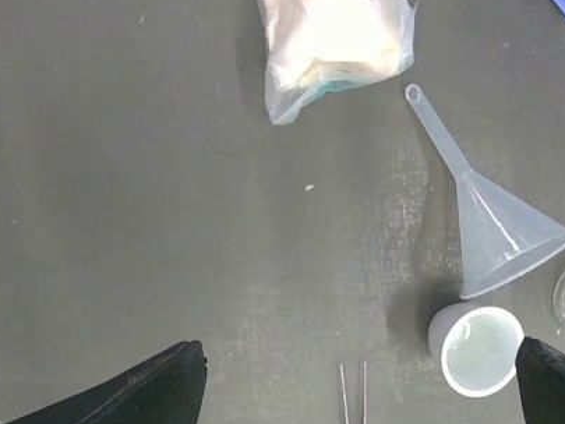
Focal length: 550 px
1. With respect to the gripper, is the white plastic cup at <476, 350> located on the left or on the right?
right
2. Should you shift left or right to be lined up with the crumpled plastic bag at <325, 18>?
left
3. How far ahead of your fingertips is the crumpled plastic bag at <325, 18>, counting only the way the gripper faces? Give it in inches. Digits only.
5
